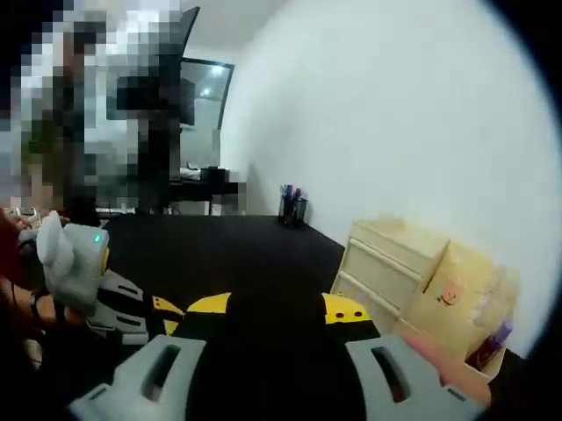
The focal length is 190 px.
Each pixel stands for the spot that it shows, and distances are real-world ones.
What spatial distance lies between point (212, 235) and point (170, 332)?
0.341 metres

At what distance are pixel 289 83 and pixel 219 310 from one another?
39.79 inches

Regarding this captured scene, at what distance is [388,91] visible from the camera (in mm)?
368

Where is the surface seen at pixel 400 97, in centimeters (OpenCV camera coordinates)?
(31.6, -29.3, 34.0)

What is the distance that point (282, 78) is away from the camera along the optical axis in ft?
2.813

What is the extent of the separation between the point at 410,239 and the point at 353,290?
0.119m

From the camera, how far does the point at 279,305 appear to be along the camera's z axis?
0.264m

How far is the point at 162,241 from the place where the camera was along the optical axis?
373 millimetres

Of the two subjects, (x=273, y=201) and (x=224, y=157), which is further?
(x=224, y=157)

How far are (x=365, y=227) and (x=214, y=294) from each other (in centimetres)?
25.1

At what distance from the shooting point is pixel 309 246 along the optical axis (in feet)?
1.669

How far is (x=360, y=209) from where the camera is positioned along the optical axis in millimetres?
488

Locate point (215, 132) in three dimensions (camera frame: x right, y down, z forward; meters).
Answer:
(-0.821, -0.994, 2.145)

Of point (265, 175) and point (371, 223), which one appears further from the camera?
point (265, 175)

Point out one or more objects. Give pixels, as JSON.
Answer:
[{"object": "bottle", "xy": [490, 344]}]

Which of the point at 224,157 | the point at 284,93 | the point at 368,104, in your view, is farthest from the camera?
the point at 224,157

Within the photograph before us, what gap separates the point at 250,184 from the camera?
119.1 cm

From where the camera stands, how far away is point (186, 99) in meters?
0.934
